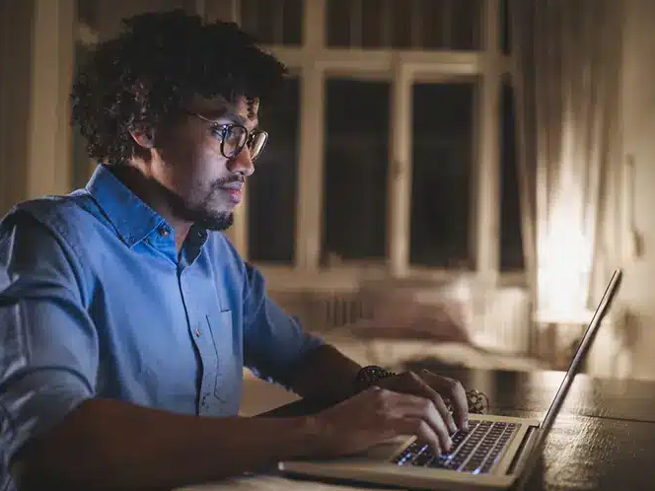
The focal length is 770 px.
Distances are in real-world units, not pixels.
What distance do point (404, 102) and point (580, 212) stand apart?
116 cm

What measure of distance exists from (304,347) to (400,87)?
3106 millimetres

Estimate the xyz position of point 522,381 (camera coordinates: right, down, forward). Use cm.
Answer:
(44, 31, 175)

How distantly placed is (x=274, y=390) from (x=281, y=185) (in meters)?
1.29

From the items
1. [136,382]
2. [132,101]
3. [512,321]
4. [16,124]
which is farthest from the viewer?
[512,321]

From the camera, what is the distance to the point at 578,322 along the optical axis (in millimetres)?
3869

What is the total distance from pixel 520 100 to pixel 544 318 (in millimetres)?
1175

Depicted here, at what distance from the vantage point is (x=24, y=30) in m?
3.56

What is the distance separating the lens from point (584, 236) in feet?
13.0

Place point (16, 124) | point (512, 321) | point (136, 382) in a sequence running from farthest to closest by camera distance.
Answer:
1. point (512, 321)
2. point (16, 124)
3. point (136, 382)

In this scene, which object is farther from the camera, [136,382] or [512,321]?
[512,321]

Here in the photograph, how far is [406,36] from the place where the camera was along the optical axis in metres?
4.54

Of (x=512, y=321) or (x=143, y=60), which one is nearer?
(x=143, y=60)

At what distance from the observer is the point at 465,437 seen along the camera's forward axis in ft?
3.41

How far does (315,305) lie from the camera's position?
4.31 meters

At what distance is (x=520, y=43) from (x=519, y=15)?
0.16 meters

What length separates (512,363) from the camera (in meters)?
3.93

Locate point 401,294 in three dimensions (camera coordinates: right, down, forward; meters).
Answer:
(0.39, 0.26, 4.08)

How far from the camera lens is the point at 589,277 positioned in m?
3.91

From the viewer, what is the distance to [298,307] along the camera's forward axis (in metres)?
4.32

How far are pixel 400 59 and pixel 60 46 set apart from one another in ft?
6.00

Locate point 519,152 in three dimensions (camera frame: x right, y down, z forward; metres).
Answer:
(1.04, -0.51, 4.19)

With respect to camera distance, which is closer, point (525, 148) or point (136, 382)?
point (136, 382)
